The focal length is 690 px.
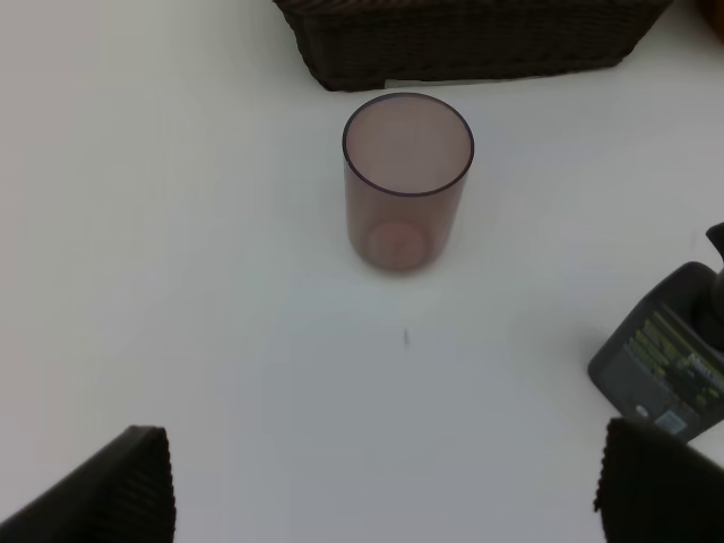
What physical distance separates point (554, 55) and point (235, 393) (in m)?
0.325

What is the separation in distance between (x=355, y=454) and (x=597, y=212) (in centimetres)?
22.8

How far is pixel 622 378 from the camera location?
369 millimetres

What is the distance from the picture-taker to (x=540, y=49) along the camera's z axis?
489mm

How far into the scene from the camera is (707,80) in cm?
52.3

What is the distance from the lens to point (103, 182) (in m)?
0.463

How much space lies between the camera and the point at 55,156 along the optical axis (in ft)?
1.548

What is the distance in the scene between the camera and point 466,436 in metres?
0.387

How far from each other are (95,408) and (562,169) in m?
0.336

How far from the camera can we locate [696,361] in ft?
1.030

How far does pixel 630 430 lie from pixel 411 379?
0.299 m

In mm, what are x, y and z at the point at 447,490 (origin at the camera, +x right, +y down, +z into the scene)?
(46, 119, 373)

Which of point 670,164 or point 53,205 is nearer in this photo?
point 53,205

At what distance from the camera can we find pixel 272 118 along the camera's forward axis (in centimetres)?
49.4

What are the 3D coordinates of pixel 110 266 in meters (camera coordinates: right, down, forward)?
(-0.157, -0.001, 0.432)

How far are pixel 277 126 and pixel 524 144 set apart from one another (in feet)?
0.575

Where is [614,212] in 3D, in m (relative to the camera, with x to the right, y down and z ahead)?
(0.169, -0.038, 0.462)

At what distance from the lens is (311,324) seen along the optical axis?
41.7cm

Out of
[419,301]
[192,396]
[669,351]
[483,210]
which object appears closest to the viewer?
[669,351]

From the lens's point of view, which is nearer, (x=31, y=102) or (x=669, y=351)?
(x=669, y=351)

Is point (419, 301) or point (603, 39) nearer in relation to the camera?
point (419, 301)

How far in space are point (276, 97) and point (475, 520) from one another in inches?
12.46

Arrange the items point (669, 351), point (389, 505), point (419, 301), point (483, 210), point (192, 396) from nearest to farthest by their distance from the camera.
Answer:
point (669, 351), point (389, 505), point (192, 396), point (419, 301), point (483, 210)
